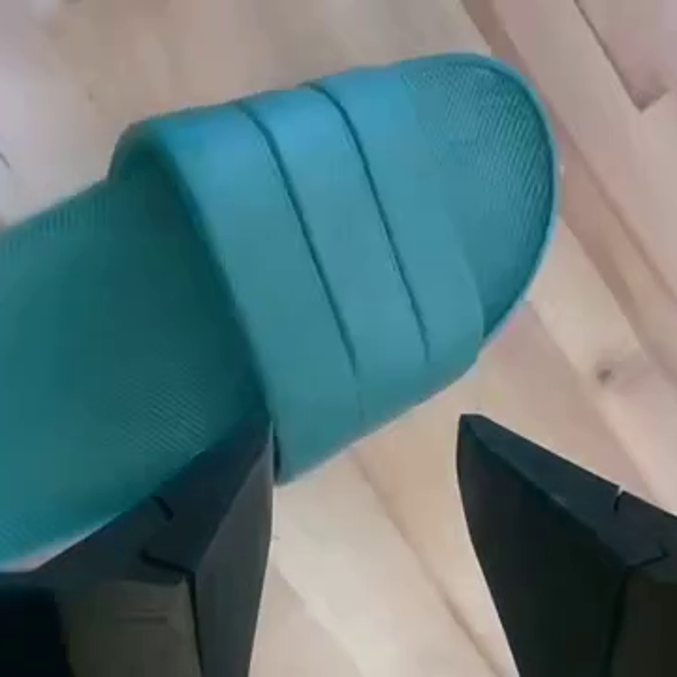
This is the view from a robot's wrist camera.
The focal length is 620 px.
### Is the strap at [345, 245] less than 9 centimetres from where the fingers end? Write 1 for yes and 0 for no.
1

